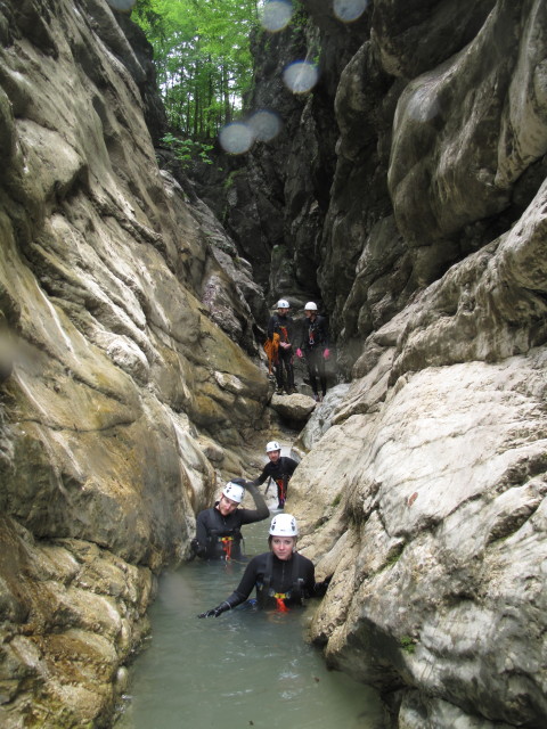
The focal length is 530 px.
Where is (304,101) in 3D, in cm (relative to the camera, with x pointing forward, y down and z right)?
(2355, -1166, 139)

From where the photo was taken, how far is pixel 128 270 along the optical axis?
11000 millimetres

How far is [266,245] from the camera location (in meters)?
33.6

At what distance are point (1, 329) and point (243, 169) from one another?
106 ft

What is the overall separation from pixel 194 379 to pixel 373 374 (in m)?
5.17

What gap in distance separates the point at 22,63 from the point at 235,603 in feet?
32.5

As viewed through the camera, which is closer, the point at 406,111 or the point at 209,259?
the point at 406,111

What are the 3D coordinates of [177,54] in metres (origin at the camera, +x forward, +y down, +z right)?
(36.19, -21.18, -6.57)

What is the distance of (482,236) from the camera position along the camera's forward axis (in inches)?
337

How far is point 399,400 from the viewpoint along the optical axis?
6934mm

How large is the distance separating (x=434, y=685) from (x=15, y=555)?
321cm

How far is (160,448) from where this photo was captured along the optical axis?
8141 mm

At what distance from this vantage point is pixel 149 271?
42.1ft

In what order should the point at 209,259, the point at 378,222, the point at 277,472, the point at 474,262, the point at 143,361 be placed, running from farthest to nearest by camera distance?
the point at 209,259 > the point at 378,222 > the point at 277,472 > the point at 143,361 > the point at 474,262

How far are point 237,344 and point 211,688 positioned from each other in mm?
14032

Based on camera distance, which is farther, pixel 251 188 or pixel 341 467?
pixel 251 188

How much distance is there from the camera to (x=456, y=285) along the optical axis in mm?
6883

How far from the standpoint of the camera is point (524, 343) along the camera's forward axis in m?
5.18

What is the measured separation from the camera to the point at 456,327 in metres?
6.54

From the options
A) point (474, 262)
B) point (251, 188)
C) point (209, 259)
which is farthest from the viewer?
point (251, 188)

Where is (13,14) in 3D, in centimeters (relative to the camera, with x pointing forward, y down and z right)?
(1007, -665, -494)

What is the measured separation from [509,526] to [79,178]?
9.95 meters

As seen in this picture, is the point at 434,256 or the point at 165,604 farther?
the point at 434,256
